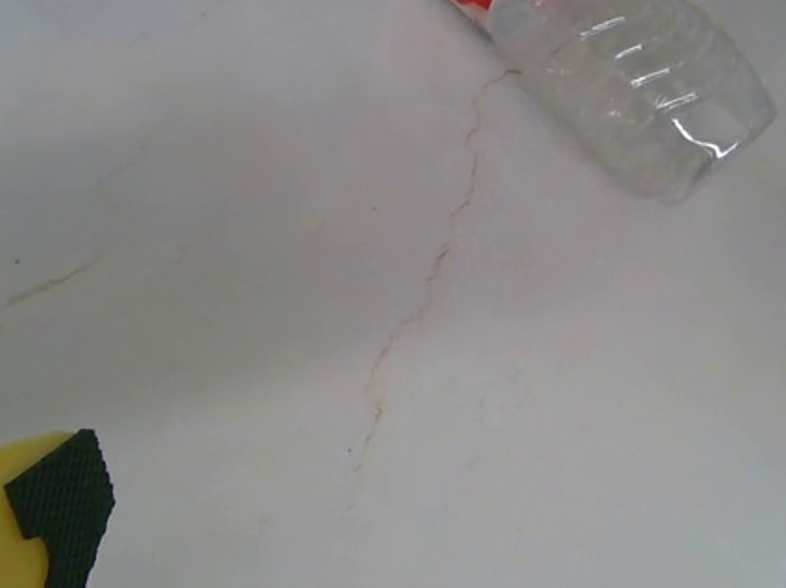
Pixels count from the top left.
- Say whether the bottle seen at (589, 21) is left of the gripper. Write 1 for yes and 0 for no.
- 0
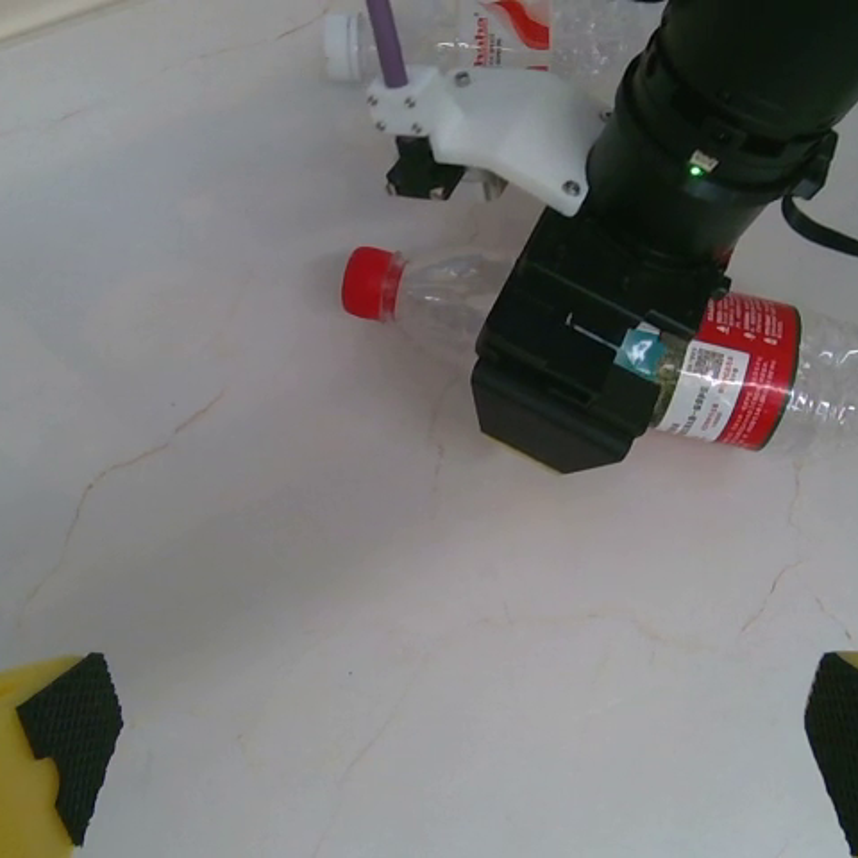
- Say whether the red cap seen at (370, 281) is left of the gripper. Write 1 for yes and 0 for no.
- 1
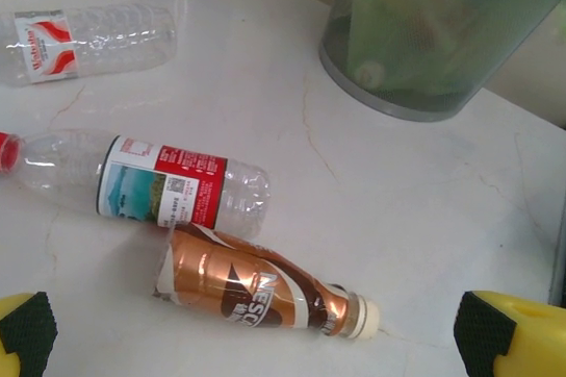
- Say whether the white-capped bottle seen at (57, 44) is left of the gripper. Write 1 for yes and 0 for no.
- 1
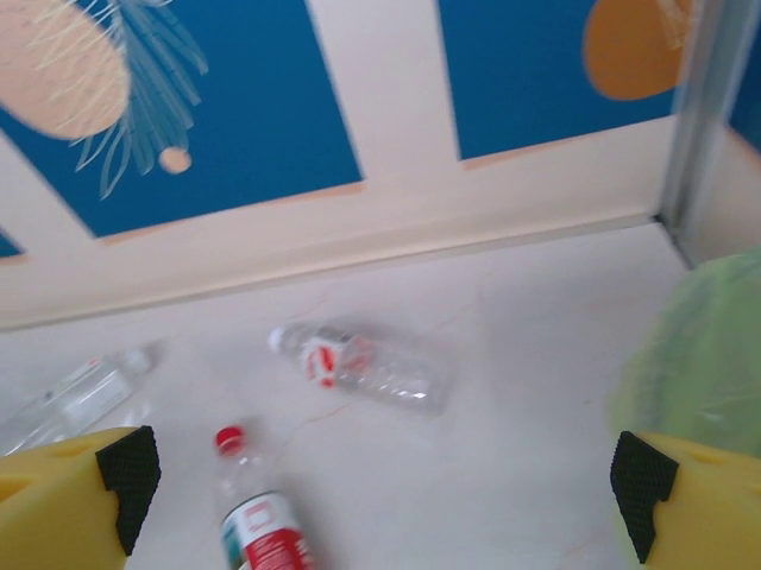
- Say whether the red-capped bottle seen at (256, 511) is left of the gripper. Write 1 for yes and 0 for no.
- 1
